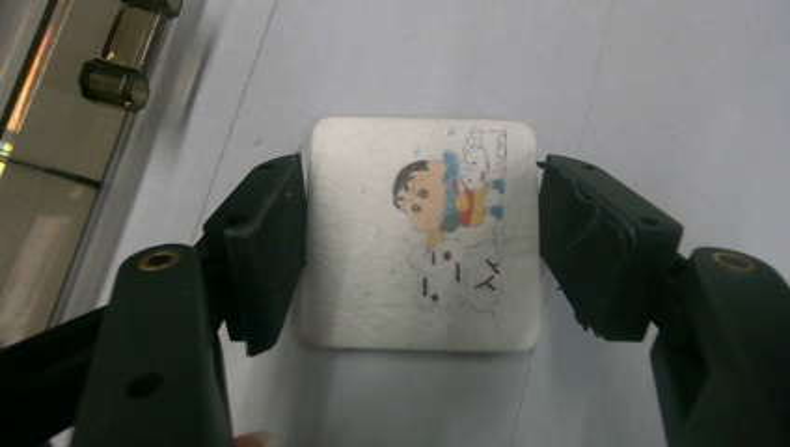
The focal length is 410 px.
Q1. narrower than 67 millimetres, the cartoon coaster?
A1. Yes.

